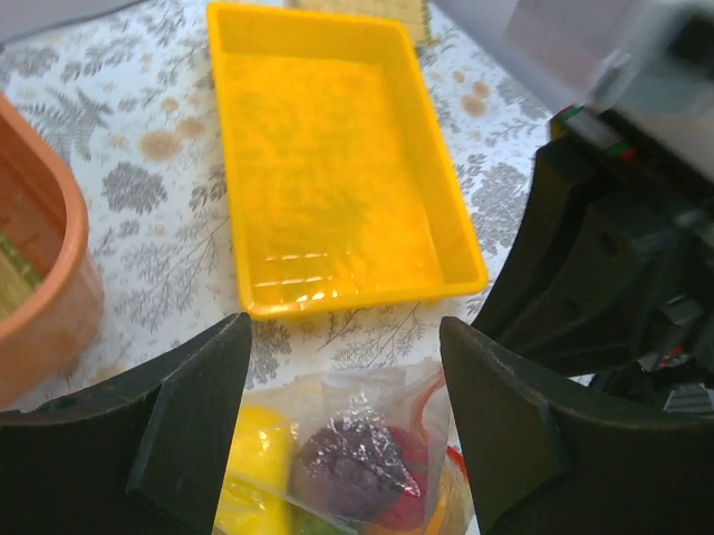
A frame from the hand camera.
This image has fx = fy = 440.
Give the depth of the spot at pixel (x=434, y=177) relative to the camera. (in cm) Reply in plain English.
The estimated depth of the spot at pixel (x=434, y=177) from the camera is 50.2 cm.
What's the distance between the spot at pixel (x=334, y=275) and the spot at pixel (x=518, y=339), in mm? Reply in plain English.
The spot at pixel (x=518, y=339) lies at a distance from the spot at pixel (x=334, y=275) of about 301 mm.
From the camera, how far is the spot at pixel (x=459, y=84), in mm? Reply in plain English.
The spot at pixel (x=459, y=84) appears at a camera distance of 640 mm.
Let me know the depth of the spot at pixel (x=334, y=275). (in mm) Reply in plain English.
The spot at pixel (x=334, y=275) has a depth from the camera of 464 mm.
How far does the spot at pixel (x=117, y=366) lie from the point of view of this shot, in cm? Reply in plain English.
The spot at pixel (x=117, y=366) is at a depth of 37.6 cm.
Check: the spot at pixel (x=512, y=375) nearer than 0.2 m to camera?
Yep
